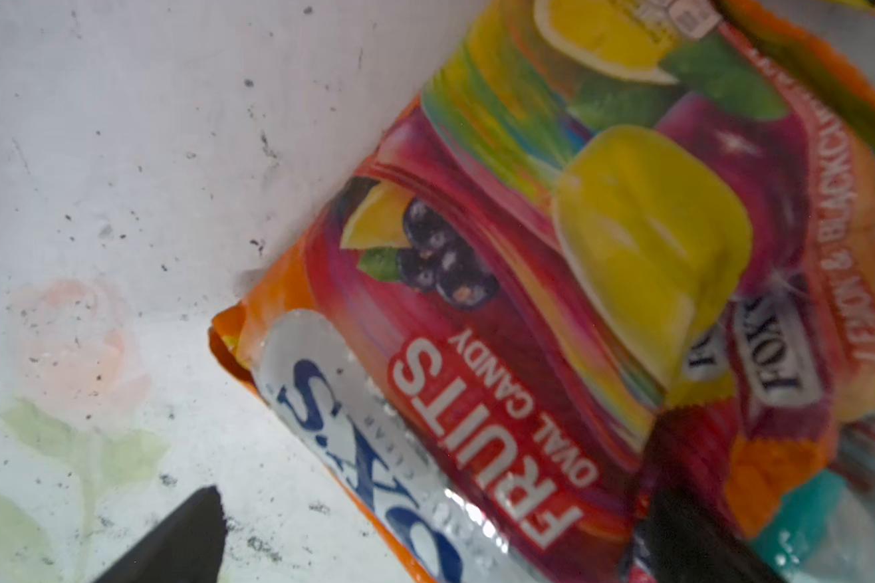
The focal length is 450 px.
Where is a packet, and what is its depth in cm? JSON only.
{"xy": [618, 240], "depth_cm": 7.9}
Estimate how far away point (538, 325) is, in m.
0.081
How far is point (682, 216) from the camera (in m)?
0.078
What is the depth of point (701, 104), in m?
0.080
